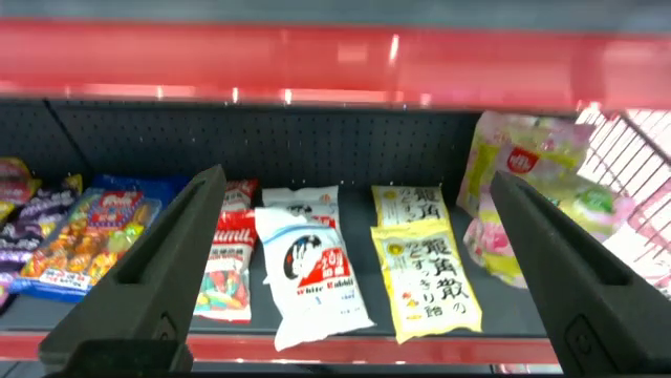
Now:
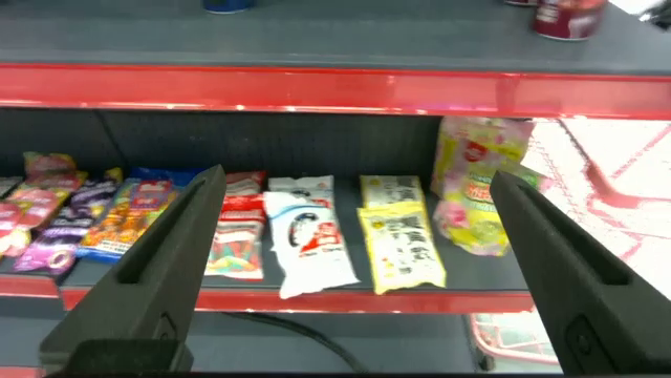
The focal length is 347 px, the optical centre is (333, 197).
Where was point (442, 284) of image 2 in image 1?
[479, 328]
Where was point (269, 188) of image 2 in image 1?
[262, 202]
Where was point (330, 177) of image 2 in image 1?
[335, 188]
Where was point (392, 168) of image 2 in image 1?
[411, 178]
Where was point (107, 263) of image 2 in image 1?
[51, 298]
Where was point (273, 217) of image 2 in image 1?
[266, 241]
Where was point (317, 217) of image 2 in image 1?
[320, 242]
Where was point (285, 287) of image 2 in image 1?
[281, 333]
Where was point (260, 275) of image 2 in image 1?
[248, 316]
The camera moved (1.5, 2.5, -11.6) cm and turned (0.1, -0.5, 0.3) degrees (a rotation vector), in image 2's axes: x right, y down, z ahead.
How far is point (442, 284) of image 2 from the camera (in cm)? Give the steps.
In image 1: (479, 328)
Lens distortion: small
Without the rotation = (479, 328) rotated by (-0.1, 0.5, -0.3) degrees = (483, 328)
Parallax in y = 328 - 284 = 44 px
Pixels from centre = 328 - 197 = 131 px
Depth = (focal length * move down - pixels from centre * move ahead) / parallax = (347 * 2.5 - 131 * (-11.6)) / 44 = (867.5 - (-1519.6)) / 44 = 2387.1 / 44 = 54.3 cm
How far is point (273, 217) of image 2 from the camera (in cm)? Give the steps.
In image 1: (266, 241)
Lens distortion: small
Without the rotation = (266, 241) rotated by (-0.1, 0.5, -0.3) degrees = (269, 242)
Parallax in y = 242 - 217 = 25 px
Pixels from centre = 242 - 197 = 45 px
Depth = (focal length * move down - pixels from centre * move ahead) / parallax = (347 * 2.5 - 45 * (-11.6)) / 25 = (867.5 - (-522)) / 25 = 1389.5 / 25 = 55.6 cm
